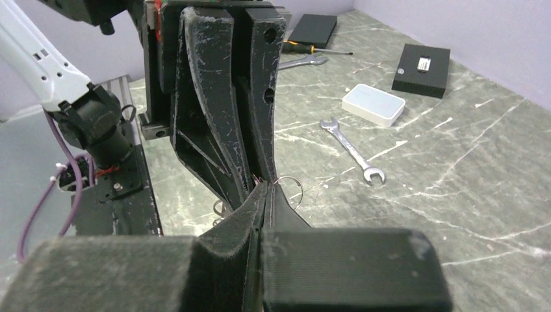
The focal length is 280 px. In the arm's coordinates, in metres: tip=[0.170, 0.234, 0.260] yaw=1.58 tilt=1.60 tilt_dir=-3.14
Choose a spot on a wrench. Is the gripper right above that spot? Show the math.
Wrench: pixel (371, 170)
Where the gripper would land: (296, 311)
Error right in the picture ~ 0.131 m
Error up in the picture ~ 0.204 m
Picture right, in the arm's axes = (cos(yaw), sin(yaw)) = (cos(1.58), sin(1.58)) = (-0.009, 1.000)
Picture up, in the arm's axes = (-sin(yaw), cos(yaw)) = (-1.000, -0.009)
Move = error right * picture right + error up * picture up = 0.131 * (-0.009, 1.000) + 0.204 * (-1.000, -0.009) = (-0.205, 0.129) m
New position = tip + move = (0.170, 0.234) + (-0.205, 0.129) = (-0.035, 0.363) m
Length of the move = sqrt((-0.205)**2 + 0.129**2) = 0.242 m
Lined up (within 0.02 m)? 0.242 >= 0.02, so no
